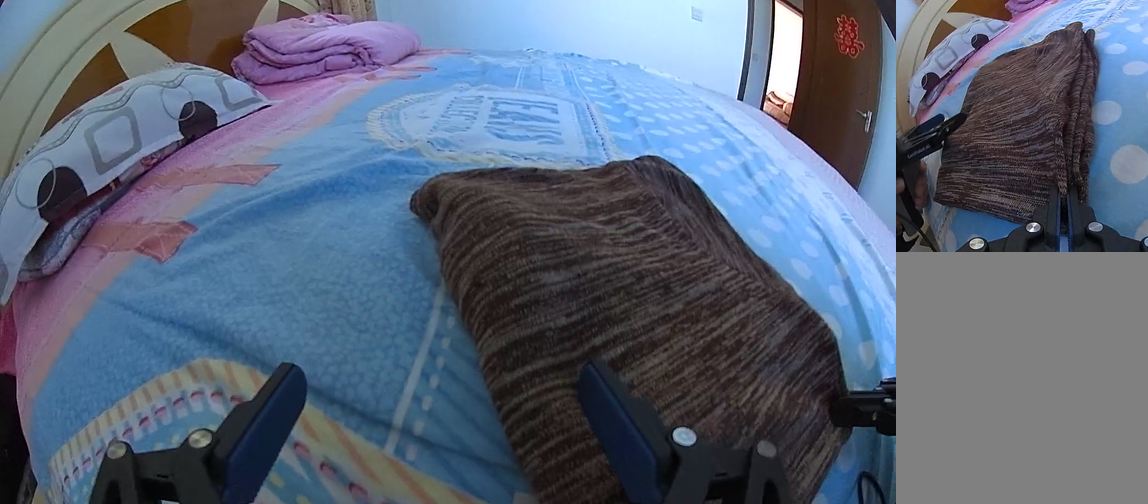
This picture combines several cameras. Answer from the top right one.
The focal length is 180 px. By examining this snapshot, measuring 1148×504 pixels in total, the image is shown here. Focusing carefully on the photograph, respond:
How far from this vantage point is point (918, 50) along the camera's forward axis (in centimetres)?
87.2

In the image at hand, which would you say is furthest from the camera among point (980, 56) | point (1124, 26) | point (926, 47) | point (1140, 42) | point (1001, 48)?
point (926, 47)

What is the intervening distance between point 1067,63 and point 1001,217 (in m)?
0.154

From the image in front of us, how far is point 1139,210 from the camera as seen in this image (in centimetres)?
7.8

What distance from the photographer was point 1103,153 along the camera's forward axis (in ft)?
0.387

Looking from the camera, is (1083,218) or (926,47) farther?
(926,47)

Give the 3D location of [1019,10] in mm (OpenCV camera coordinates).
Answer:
(-57, -750, 1011)

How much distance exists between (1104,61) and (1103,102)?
7.3 cm

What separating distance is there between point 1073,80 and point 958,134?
0.145 meters

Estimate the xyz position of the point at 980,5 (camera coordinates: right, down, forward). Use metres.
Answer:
(-0.312, -0.775, 0.966)

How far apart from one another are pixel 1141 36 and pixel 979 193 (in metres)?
0.279

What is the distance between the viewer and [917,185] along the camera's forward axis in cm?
23.3

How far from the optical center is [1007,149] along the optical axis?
15.6cm

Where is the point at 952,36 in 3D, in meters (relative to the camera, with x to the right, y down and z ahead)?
(-0.327, -0.397, 0.698)

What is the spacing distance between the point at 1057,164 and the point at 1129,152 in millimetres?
50

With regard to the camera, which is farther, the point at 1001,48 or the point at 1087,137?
the point at 1001,48

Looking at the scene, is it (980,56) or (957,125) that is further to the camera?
(980,56)

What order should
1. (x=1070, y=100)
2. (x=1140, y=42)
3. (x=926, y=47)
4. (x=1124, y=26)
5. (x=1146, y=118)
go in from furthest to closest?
(x=926, y=47)
(x=1124, y=26)
(x=1140, y=42)
(x=1070, y=100)
(x=1146, y=118)

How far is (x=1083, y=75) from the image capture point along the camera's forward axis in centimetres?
16.1

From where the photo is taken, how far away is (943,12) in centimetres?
86.7

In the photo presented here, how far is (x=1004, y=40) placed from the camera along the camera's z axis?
584 mm

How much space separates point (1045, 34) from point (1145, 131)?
1.204 ft

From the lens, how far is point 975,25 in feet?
2.381
